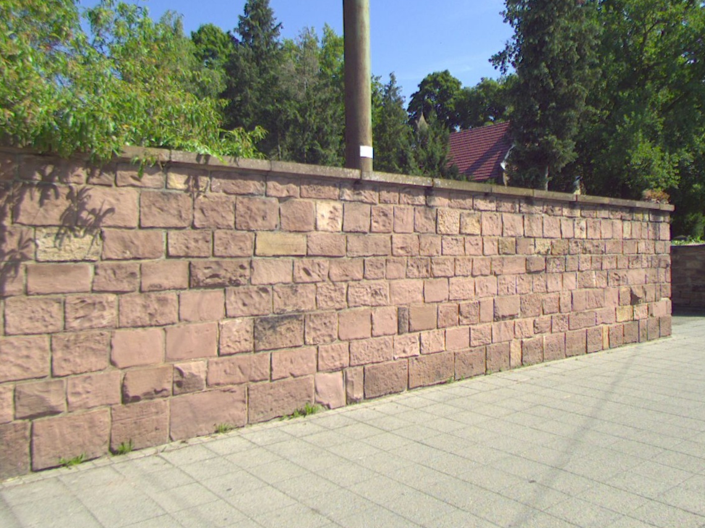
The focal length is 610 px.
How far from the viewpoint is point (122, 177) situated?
403 cm

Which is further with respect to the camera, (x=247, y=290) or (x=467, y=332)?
(x=467, y=332)

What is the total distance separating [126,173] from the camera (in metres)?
4.04

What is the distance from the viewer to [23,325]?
12.1ft

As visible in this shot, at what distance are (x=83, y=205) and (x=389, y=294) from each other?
2.70 meters

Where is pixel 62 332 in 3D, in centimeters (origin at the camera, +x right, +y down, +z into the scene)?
(-178, 40, 381)

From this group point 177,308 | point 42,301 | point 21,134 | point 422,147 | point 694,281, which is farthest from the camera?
point 422,147

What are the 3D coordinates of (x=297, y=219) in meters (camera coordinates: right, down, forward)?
(-0.44, -0.34, 4.91)

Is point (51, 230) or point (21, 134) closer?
point (21, 134)

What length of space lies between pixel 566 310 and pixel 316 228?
12.3ft

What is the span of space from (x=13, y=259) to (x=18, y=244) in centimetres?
8

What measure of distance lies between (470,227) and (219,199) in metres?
2.85

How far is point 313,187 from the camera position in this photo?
501cm

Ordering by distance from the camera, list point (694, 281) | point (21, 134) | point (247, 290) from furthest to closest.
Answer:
1. point (694, 281)
2. point (247, 290)
3. point (21, 134)

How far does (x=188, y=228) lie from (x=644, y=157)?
24880 millimetres

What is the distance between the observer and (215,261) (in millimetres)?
4438

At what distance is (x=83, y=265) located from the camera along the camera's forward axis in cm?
389

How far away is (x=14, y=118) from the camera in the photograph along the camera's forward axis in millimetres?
3392

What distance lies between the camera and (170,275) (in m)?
4.24

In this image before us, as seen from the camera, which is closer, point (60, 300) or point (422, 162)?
point (60, 300)

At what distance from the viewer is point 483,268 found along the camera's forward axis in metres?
6.39

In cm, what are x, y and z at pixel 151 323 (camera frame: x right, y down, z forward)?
(-134, 38, 414)

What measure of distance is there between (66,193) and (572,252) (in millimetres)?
5804
